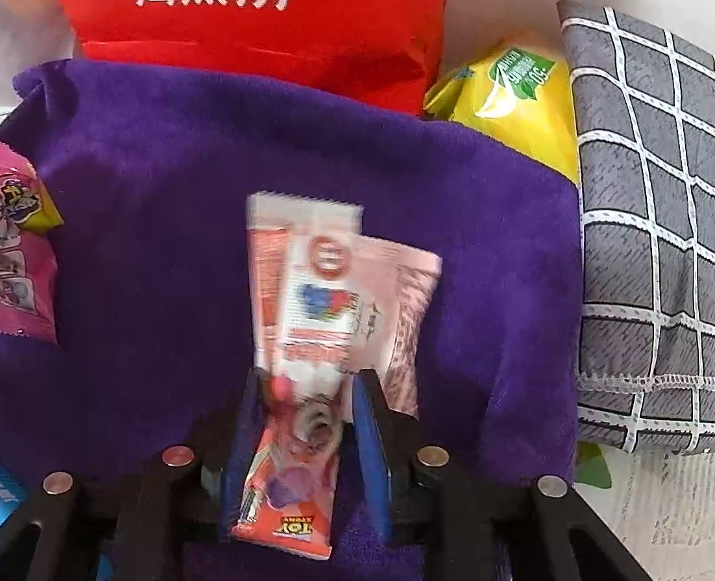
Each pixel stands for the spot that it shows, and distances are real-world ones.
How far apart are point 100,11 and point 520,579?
29.9cm

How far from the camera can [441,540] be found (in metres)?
0.06

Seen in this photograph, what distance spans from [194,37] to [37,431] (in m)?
0.21

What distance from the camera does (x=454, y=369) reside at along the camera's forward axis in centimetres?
15.5

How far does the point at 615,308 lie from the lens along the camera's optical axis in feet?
0.45

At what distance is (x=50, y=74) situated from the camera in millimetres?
181

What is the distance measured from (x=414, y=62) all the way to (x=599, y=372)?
15.4 cm

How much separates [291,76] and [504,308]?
148 millimetres

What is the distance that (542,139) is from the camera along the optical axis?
17.1 cm

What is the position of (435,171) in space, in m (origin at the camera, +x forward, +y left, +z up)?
(0.179, -0.037, 0.055)

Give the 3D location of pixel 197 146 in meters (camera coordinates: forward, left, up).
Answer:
(0.195, 0.085, 0.079)

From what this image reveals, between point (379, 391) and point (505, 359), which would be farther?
point (505, 359)

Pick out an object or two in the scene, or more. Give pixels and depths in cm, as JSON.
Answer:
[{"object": "long pink snack packet", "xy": [307, 331], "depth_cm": 12.7}, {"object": "purple cloth", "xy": [155, 227], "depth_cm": 17.5}, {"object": "blurred pink stick packet", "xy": [298, 422], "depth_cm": 12.7}]

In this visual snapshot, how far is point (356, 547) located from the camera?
0.13 meters

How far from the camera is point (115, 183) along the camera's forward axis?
0.18 metres

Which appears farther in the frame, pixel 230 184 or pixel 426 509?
pixel 230 184

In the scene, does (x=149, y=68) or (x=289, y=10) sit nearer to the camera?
(x=289, y=10)

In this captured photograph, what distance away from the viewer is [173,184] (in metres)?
0.18
